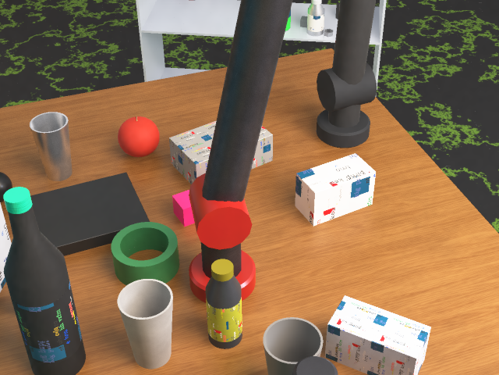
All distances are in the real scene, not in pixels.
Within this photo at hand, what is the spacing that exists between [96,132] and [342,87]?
0.50 meters

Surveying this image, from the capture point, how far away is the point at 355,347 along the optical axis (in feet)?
3.42

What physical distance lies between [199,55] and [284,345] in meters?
2.52

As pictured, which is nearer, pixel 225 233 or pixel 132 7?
pixel 225 233

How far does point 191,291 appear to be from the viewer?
119.0cm

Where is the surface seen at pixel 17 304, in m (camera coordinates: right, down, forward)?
(-0.293, 0.147, 0.970)

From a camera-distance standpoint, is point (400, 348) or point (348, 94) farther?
point (348, 94)

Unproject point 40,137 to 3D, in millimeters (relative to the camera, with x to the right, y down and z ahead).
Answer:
(-364, -88, 1339)

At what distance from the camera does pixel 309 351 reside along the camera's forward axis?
3.335 ft

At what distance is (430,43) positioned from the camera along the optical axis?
11.367 ft

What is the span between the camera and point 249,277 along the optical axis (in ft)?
3.81

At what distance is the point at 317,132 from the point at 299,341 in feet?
1.90

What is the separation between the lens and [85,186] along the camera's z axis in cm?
135.9

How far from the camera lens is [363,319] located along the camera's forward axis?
3.441 ft

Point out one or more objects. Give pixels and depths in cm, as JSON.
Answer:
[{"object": "cup", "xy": [53, 144], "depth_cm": 135.0}, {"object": "box", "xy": [87, 212], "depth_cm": 130.2}]

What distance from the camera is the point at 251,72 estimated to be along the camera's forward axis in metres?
0.95

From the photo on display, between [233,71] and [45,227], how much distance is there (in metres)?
0.50

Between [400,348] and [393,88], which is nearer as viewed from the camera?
[400,348]
